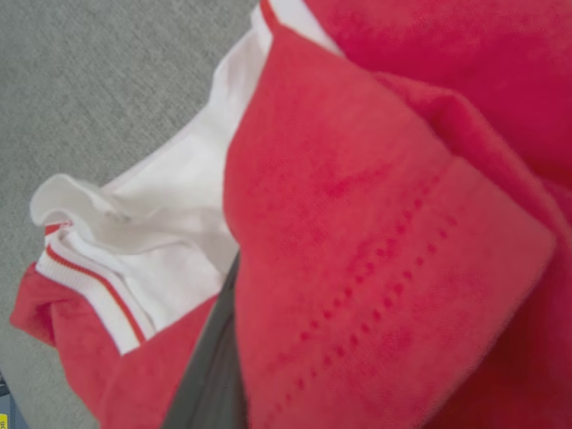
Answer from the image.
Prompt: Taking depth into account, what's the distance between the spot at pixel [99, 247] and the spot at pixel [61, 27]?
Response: around 3.9 inches

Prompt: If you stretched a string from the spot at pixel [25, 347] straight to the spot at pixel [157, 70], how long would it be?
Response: around 5.5 inches

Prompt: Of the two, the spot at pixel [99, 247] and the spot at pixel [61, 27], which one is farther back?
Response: the spot at pixel [61, 27]

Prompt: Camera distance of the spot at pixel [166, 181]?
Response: around 4.8 inches

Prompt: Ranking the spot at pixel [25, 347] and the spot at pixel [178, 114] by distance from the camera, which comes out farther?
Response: the spot at pixel [25, 347]

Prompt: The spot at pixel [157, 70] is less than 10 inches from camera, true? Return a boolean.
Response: true

